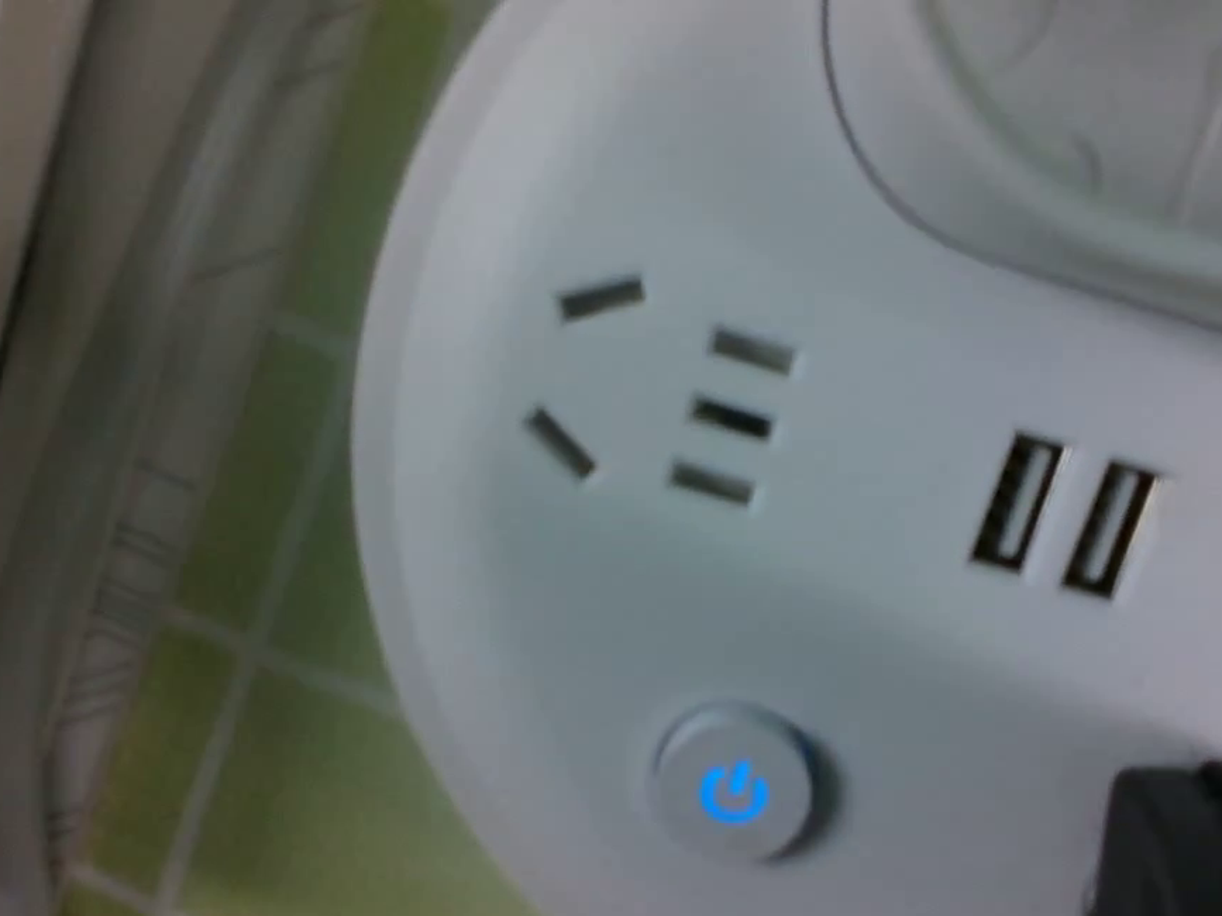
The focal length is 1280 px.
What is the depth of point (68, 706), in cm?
15.5
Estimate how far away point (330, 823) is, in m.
0.16
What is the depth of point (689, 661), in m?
0.12
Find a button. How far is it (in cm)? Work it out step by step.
Location: (730, 770)
Opposite edges: (653, 783), (812, 783)
Size in pixels = 812 - 653 = 159 px
Physical size ~ 1.5 cm
Depth = focal length * physical size / size in pixels = 1280 * 1.5 / 159 = 12.1 cm
